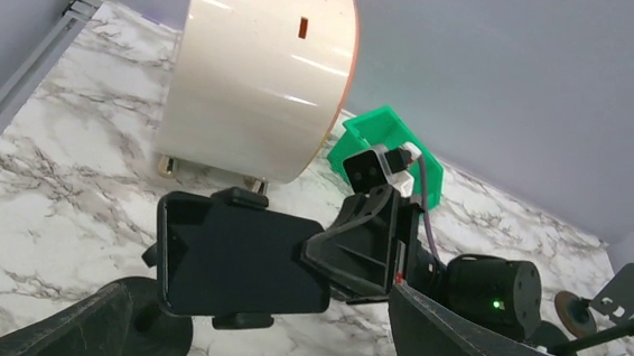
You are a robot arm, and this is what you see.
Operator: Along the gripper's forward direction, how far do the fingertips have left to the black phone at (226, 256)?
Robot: 8.5 cm.
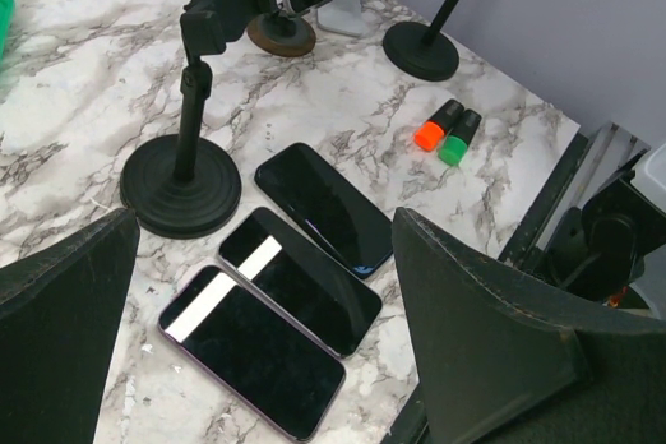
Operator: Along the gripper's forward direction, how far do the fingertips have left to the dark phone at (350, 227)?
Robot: 17.5 cm.
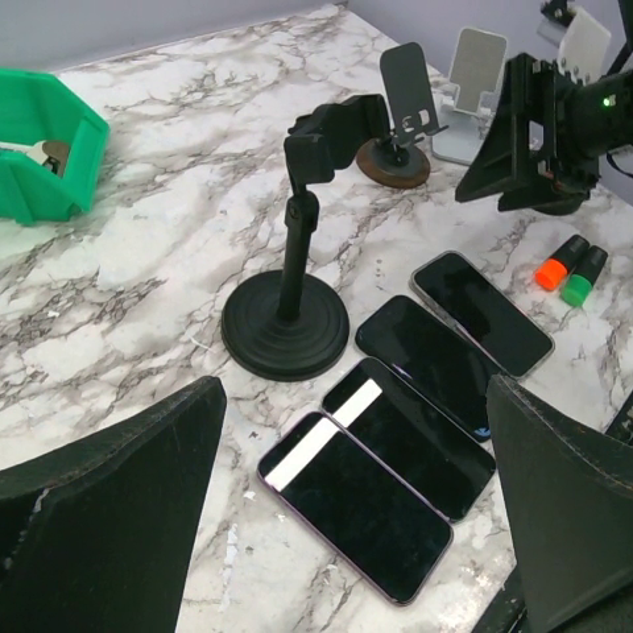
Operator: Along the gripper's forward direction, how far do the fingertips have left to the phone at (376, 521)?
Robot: 5.0 cm.
